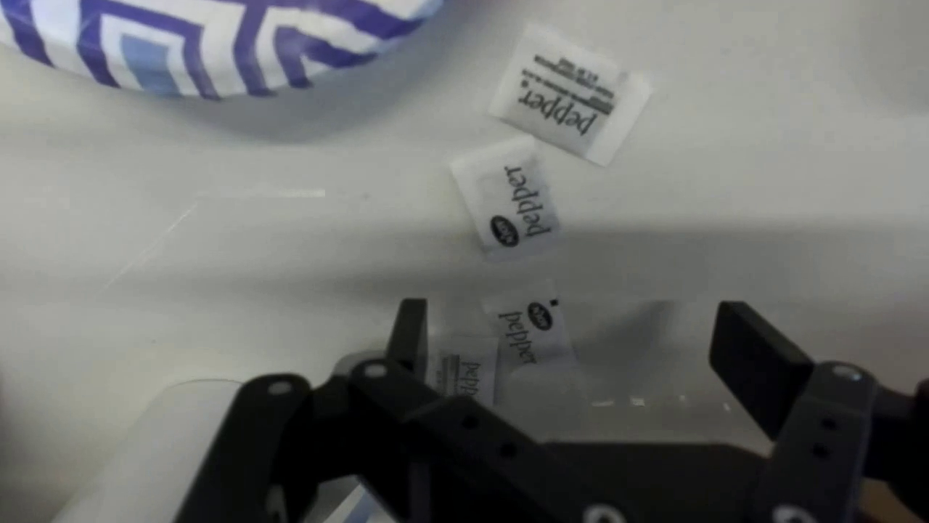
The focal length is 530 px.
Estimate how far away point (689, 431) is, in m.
0.214
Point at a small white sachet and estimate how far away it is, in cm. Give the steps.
Pixel: (569, 96)
Edge pixels: (509, 66), (631, 127)
Apparent size = √((631 − 509)² + (127 − 66)²) = 136 px
Actual size ≈ 3.9 cm
Depth = focal length × actual size / apparent size = 530 × 3.9 / 136 = 15.2 cm
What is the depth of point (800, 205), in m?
0.161
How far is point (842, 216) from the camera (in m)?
0.163
